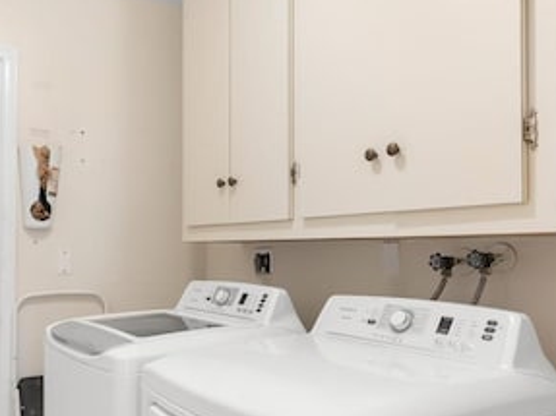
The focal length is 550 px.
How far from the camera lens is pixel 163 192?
2.64 meters

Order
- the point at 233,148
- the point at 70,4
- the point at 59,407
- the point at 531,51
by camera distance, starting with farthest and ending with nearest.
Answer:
the point at 70,4 > the point at 233,148 > the point at 59,407 > the point at 531,51

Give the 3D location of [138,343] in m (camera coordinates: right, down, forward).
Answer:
(-0.37, 0.36, 1.39)

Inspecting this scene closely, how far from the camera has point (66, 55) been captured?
2.37 m

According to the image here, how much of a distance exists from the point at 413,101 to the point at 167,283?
1.62 meters

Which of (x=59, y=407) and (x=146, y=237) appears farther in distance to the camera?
(x=146, y=237)

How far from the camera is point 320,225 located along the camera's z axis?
1624 mm

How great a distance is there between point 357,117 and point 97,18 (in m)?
1.55

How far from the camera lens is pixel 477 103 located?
1252mm

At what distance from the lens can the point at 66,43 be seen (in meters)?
2.38

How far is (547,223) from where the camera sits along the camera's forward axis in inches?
45.4

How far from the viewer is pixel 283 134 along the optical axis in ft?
5.71

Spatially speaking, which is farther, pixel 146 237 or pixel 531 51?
pixel 146 237

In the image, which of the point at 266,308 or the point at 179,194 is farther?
the point at 179,194

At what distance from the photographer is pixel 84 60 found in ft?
7.95

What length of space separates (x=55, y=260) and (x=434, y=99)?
167cm

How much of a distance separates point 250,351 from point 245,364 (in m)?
0.15

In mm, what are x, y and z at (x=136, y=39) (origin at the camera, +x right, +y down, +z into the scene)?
(-685, -797, 2597)

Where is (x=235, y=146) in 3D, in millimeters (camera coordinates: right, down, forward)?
(-162, -212, 1945)

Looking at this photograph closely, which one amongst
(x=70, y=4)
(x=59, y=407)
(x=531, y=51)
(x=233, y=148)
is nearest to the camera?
(x=531, y=51)

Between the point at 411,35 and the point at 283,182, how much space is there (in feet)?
1.83

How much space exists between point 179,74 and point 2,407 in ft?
5.71

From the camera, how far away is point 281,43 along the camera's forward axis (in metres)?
1.76
